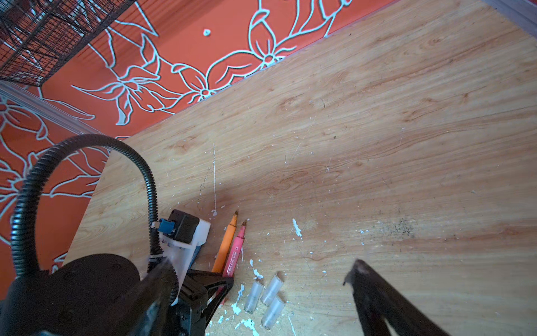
**Which way in the image should the gripper move, vertically, to back off from the stubby translucent plastic cap at 250,305? Reply with up or down.**
up

**From the translucent pen cap at 271,292 to the stubby translucent plastic cap at 250,305: what is the 3D move in camera-relative left/right, up/down and forward/back? Use cm.**
2.9 centimetres left, then 1.9 centimetres down, then 0.3 centimetres forward

